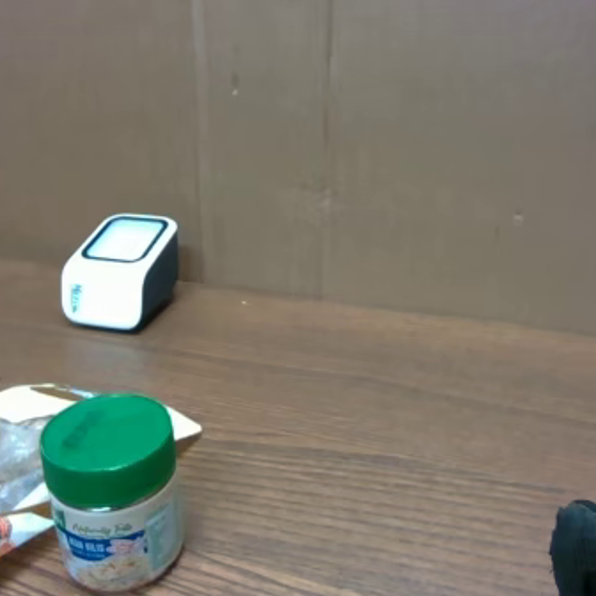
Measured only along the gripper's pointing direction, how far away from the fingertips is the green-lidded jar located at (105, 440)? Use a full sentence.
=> The approach-axis offset between the TCP and the green-lidded jar located at (105, 440) is 16.1 centimeters.
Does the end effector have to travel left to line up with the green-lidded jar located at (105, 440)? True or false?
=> true
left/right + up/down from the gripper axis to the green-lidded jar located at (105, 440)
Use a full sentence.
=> To center the green-lidded jar located at (105, 440) on the tool axis, the gripper moves 8.8 centimeters to the left and 10.3 centimeters down.
